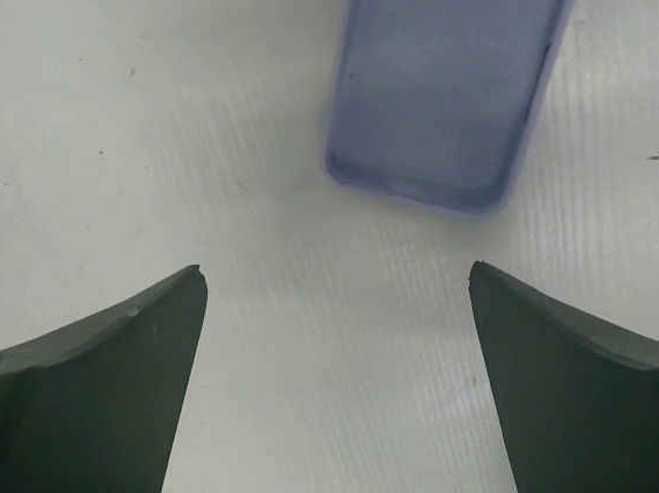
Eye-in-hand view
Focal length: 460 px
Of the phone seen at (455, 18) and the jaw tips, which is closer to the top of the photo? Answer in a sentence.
The phone seen at (455, 18) is closer to the top edge than the jaw tips.

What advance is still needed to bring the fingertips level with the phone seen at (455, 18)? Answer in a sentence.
Along the tool axis, the phone seen at (455, 18) sits beyond the tool tip by 7.5 centimetres.

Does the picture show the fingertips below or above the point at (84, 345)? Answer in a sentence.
The fingertips appear above the point at (84, 345) in the picture.

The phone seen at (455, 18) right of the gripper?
yes

